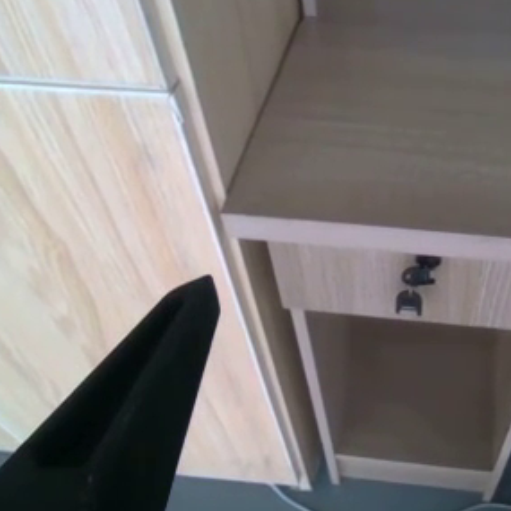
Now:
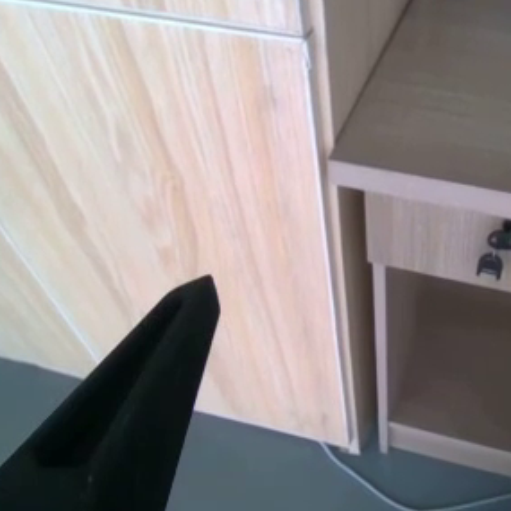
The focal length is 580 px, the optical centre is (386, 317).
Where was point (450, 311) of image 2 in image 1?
[385, 330]
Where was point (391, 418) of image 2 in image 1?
[338, 451]
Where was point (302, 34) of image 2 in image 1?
[166, 89]
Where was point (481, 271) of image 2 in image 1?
[401, 308]
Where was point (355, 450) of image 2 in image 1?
[306, 487]
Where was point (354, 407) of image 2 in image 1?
[296, 446]
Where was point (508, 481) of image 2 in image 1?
[465, 495]
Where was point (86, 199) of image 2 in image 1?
out of view
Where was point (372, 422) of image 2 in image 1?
[318, 457]
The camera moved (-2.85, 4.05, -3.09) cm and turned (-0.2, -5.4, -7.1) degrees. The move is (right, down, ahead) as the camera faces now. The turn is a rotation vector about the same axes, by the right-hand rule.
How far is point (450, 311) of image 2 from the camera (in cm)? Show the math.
Same point in image 1: (385, 330)
Lens distortion: small
Without the rotation = (385, 330) rotated by (0.2, 5.4, 7.1) degrees = (438, 331)
Parallax in y = 331 - 311 = 20 px
Pixels from centre = 331 - 317 = 14 px
Depth = (focal length * move down - pixels from centre * move ahead) / parallax = (580 * 4.05 - 14 * (-3.09)) / 20 = (2349 - (-43.26)) / 20 = 2392.26 / 20 = 119.6 cm
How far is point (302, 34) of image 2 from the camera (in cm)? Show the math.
Same point in image 1: (166, 89)
Lens distortion: small
Without the rotation = (166, 89) rotated by (0.2, 5.4, 7.1) degrees = (255, 72)
Parallax in x = 255 - 302 = -47 px
Pixels from centre = 255 - 386 = -131 px
Depth = (focal length * move right - pixels from centre * move ahead) / parallax = (580 * (-2.85) - (-131) * (-3.09)) / (-47) = (-1653 - 404.79) / (-47) = -2057.79 / (-47) = 43.8 cm
